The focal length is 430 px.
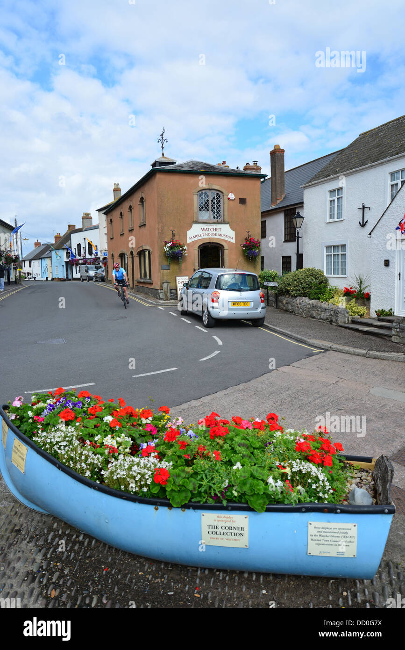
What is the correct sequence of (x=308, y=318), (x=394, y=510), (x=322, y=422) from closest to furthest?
(x=394, y=510)
(x=322, y=422)
(x=308, y=318)

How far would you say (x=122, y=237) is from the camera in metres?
30.7

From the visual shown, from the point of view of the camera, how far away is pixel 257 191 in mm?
23547

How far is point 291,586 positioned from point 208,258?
73.1 ft

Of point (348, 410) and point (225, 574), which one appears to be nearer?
point (225, 574)

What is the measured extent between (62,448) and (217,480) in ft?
4.25

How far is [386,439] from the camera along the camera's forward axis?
5332 mm

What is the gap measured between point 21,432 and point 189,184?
20.2m

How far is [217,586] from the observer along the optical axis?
8.98 ft

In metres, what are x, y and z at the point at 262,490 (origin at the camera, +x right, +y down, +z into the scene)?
(0.37, 1.03, 2.68)

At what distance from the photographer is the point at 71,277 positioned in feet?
230

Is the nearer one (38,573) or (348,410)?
(38,573)

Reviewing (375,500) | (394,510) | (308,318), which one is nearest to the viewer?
(394,510)

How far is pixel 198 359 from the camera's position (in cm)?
960

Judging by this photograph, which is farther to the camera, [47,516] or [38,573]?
[47,516]

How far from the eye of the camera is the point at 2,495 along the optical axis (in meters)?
3.94

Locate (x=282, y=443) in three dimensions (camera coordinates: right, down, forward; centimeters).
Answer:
(61, 90, 327)

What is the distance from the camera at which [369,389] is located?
24.9 feet

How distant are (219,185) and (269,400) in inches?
712

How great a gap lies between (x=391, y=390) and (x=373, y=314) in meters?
8.05

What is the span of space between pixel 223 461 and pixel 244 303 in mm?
10668

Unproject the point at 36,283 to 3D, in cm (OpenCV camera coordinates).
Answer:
(-1784, -450, 4634)

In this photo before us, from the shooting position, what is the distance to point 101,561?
2.98 m
